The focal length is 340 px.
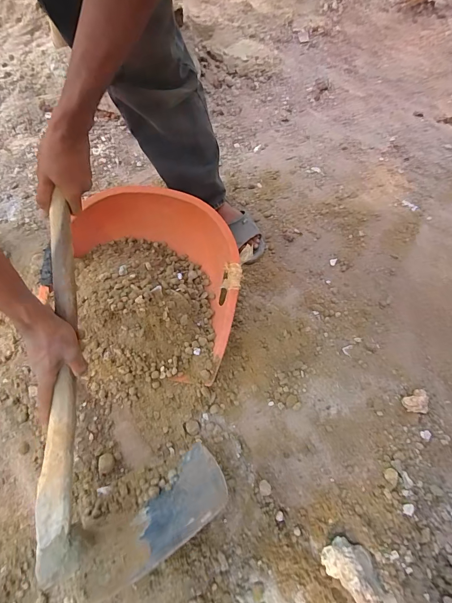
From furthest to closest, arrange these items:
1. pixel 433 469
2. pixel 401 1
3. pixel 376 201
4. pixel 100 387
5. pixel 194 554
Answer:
pixel 401 1, pixel 376 201, pixel 433 469, pixel 100 387, pixel 194 554

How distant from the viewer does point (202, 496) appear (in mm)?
523

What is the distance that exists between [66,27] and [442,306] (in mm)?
1022

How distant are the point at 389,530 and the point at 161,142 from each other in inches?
35.39

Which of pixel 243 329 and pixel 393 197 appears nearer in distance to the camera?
pixel 243 329

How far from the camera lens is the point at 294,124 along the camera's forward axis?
120.9cm

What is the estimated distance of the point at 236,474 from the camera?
67.5 centimetres

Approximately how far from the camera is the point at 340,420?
2.529 feet

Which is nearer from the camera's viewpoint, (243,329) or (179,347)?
(179,347)

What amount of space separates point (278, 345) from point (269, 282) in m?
0.18

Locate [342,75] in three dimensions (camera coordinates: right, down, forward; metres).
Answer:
(0.483, -0.953, 1.398)

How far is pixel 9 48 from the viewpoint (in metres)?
1.04

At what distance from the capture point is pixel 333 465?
72.8 centimetres

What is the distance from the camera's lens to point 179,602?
0.55 metres

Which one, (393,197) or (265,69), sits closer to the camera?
(393,197)

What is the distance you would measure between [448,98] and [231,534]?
1.64m

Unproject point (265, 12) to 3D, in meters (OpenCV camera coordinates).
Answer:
(0.173, -1.273, 1.418)

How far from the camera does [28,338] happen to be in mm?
409

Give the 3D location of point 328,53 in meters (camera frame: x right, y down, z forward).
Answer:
(0.449, -1.096, 1.457)

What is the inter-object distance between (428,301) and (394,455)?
0.39 metres

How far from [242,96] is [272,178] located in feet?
1.38

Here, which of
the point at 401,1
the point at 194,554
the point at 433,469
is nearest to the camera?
the point at 194,554

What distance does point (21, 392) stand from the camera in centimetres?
66.9
